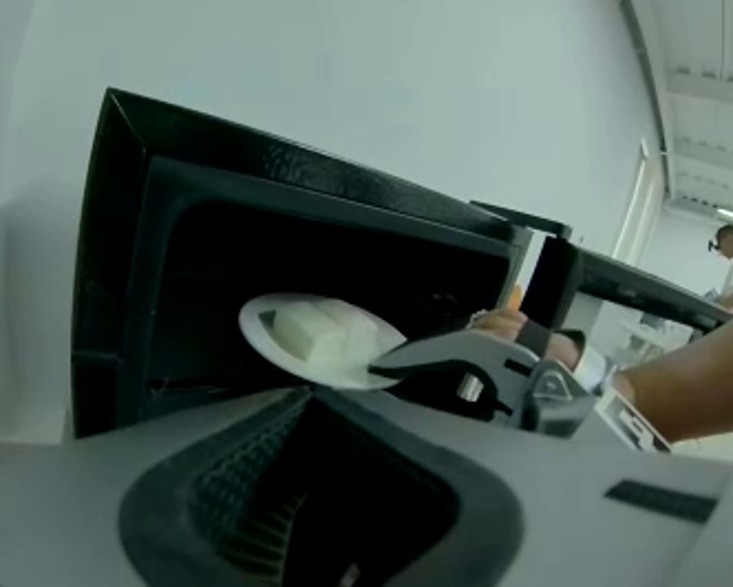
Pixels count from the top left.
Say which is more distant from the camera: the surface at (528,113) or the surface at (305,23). The surface at (528,113)
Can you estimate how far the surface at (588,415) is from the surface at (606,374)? 51 millimetres
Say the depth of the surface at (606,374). 192 millimetres
